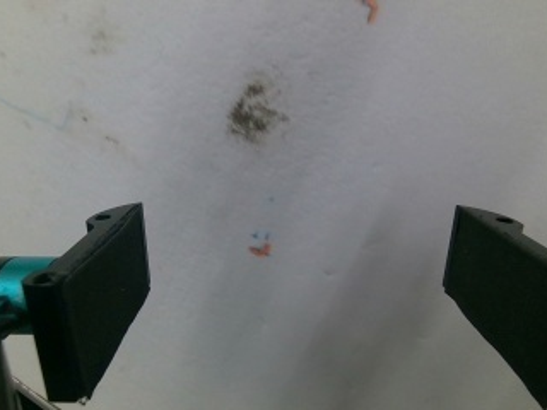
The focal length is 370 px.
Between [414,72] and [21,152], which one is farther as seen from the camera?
[21,152]

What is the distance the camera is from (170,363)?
0.552 feet

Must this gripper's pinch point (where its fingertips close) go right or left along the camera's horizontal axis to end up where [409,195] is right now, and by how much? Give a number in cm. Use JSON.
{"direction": "right", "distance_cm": 4.4}

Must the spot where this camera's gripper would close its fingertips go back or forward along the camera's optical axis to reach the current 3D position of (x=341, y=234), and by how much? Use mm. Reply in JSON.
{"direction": "forward", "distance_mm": 29}

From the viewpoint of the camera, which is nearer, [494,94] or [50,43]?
[494,94]

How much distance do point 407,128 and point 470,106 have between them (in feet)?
0.069

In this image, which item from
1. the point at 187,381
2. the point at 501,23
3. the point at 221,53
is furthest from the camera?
the point at 187,381

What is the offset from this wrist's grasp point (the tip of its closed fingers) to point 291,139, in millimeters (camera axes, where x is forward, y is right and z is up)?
(28, 1, 33)

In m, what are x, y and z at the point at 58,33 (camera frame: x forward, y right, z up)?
(0.157, -0.093, 0.075)

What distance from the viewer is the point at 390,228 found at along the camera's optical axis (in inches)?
5.47

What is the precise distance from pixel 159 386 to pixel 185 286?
0.053 meters

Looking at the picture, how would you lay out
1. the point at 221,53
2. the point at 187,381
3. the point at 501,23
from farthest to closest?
the point at 187,381 → the point at 221,53 → the point at 501,23

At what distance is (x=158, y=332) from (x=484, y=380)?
0.440ft

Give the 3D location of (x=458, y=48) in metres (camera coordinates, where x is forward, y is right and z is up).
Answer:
(0.126, 0.062, 0.052)

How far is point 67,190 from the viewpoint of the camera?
0.167 m

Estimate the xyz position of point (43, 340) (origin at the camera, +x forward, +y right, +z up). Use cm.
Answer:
(6.3, -4.0, -2.4)

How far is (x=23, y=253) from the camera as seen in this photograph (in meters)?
0.178

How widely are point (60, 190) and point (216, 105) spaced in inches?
3.36

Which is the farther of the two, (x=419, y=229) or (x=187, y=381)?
(x=187, y=381)

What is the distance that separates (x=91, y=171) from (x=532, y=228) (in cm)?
17.5

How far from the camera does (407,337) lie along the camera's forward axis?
144mm

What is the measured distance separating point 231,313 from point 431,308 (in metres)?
0.079

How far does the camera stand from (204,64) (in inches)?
5.71

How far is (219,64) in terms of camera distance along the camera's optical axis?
0.471 feet

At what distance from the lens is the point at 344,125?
0.450 ft

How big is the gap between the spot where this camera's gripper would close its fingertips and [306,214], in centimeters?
3.2

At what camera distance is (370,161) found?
13.7 centimetres
